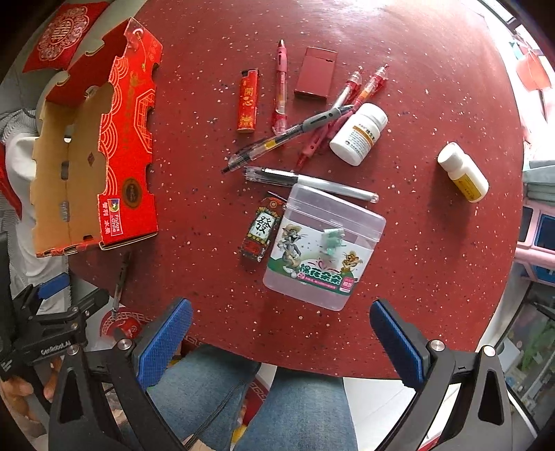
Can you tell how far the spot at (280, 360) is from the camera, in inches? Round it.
9 in, roughly.

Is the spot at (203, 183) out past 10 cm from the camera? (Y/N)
Y

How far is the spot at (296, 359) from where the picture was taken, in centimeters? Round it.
Estimated at 23 cm.

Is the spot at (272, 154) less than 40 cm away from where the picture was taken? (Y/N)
Y

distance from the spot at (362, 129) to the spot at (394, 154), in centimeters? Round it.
Roughly 5 cm in a straight line.

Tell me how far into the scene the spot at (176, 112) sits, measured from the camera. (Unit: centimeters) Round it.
The depth is 20 cm.

